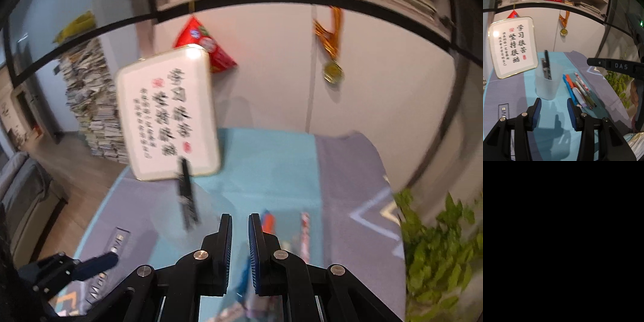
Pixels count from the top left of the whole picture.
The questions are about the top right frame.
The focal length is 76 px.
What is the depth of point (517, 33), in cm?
23.1
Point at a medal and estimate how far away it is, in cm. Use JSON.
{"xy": [563, 31], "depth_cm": 52.6}
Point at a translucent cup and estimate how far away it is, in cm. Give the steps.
Location: (548, 84)
Endpoints: (535, 78), (559, 83)
Span in the image = sqrt((559 - 535)^2 + (83 - 78)^2) = 25 px
Physical span: about 5.9 cm
Distance = focal length * physical span / span in the image = 76 * 5.9 / 25 = 17.9 cm
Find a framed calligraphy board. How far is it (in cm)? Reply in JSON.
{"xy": [512, 47], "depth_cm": 24.1}
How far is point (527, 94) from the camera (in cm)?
23.5
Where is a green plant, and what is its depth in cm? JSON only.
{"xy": [616, 84], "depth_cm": 52.7}
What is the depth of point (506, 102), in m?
0.198
